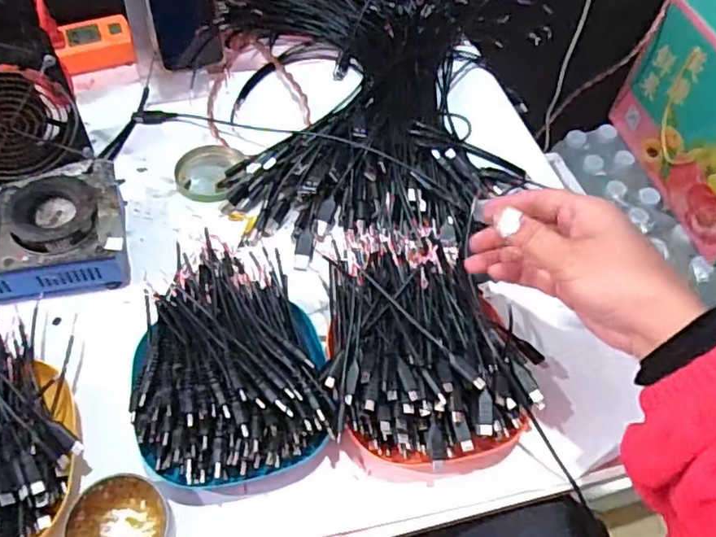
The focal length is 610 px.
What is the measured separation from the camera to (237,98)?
64.6 cm

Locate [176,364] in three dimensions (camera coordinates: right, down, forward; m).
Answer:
(-0.120, 0.064, 0.398)

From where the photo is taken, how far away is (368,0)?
700mm

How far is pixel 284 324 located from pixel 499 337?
0.155m

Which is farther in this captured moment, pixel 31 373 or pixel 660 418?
pixel 31 373

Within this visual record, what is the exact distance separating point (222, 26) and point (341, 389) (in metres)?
0.433

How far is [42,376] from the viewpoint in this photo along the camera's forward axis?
417 millimetres

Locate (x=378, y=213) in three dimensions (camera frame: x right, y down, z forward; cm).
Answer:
(1.8, -4.8, 53.4)

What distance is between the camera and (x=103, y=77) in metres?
0.658

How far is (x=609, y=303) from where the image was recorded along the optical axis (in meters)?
0.352

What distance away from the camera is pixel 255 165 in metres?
0.569

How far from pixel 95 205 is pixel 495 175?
0.361 m

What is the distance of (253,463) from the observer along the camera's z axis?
392 millimetres

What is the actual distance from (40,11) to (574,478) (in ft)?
1.999

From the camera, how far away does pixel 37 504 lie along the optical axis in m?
0.363

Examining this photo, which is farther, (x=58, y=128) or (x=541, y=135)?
(x=541, y=135)

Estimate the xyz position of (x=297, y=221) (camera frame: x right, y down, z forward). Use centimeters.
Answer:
(-5.4, -4.2, 54.3)

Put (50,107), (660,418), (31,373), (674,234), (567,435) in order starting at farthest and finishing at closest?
(674,234), (50,107), (567,435), (31,373), (660,418)

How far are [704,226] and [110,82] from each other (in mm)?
824

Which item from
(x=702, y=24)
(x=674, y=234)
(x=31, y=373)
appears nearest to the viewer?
(x=31, y=373)

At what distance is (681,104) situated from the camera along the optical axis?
2.981 feet

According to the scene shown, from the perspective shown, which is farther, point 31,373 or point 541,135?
point 541,135

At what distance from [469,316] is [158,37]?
0.421 meters
